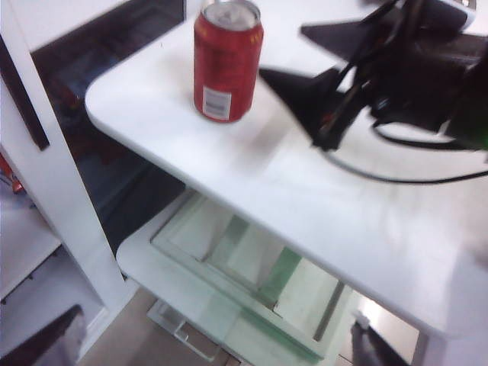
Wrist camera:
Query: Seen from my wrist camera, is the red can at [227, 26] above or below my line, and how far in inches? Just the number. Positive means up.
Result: 2.1
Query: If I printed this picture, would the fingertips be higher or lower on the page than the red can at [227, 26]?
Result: lower
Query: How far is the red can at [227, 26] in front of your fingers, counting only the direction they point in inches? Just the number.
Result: 10.2
